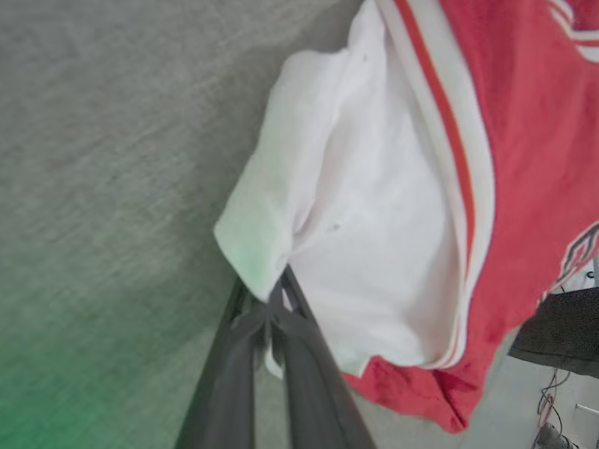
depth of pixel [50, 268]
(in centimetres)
8.5 cm
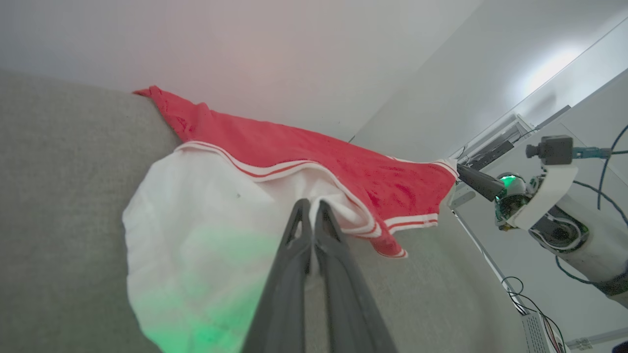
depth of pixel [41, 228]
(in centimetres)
15.1 cm
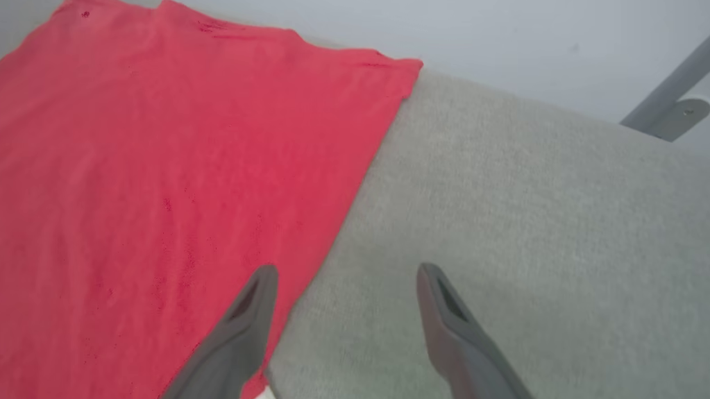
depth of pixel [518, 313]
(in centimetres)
22.9 cm
